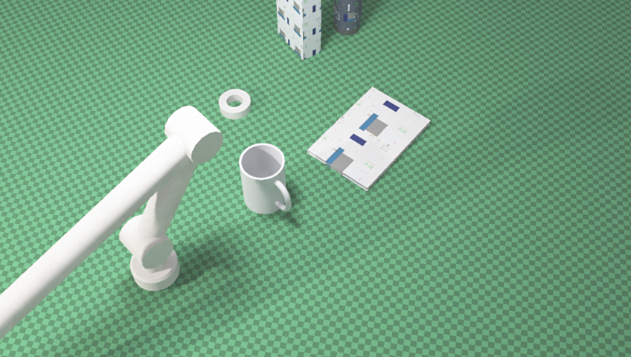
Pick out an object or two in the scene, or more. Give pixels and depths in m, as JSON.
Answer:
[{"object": "mug", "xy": [264, 189], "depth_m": 1.268}, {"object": "book", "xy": [368, 137], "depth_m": 1.417}]

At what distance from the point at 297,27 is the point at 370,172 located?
342mm

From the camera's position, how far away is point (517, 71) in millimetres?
1531

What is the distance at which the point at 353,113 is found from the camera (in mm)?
1452

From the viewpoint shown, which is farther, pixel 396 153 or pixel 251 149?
pixel 396 153

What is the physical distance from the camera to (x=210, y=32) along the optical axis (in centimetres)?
159.6

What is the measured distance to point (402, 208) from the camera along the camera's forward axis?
1337 millimetres

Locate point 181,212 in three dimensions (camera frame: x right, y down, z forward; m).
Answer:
(-0.236, 0.060, 1.332)

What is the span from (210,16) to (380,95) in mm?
424

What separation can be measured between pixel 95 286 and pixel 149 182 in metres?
0.283

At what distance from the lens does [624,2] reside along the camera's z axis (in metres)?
1.650

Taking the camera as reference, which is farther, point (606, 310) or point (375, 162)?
point (375, 162)

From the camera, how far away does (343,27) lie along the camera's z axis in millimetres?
1573

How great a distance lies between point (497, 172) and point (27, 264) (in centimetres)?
83.9

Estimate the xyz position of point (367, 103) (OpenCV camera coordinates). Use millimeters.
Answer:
(100, -145, 1467)

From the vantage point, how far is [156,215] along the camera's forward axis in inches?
44.74

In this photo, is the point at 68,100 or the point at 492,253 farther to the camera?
the point at 68,100

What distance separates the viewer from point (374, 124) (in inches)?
56.54
